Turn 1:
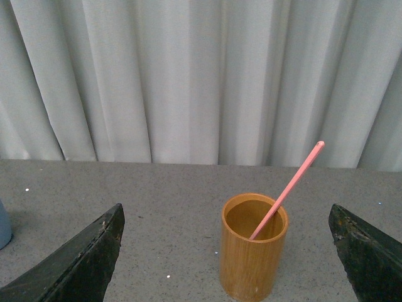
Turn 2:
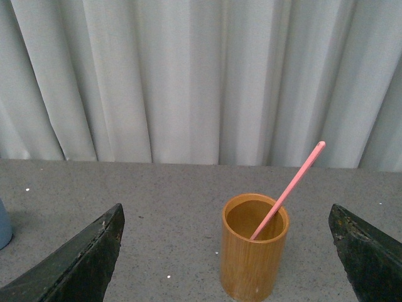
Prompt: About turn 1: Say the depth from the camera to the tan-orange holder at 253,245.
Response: about 28.2 centimetres

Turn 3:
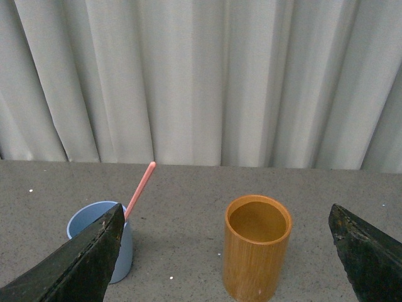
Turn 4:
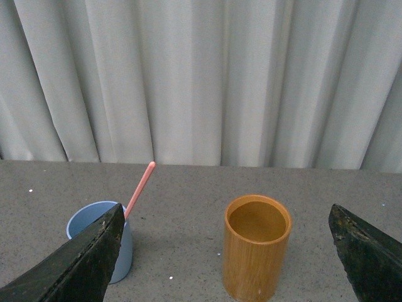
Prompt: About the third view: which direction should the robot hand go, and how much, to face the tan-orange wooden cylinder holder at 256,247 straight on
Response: right by 5.4 centimetres and down by 16.4 centimetres

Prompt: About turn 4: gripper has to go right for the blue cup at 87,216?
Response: no

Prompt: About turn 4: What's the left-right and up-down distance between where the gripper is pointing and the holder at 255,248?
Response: right by 5.4 centimetres and down by 16.5 centimetres

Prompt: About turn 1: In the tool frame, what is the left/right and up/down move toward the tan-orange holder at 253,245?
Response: right by 5.1 centimetres and down by 16.1 centimetres

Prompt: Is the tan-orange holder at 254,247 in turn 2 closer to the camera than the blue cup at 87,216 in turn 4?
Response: yes

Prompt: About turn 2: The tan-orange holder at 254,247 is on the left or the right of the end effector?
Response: right

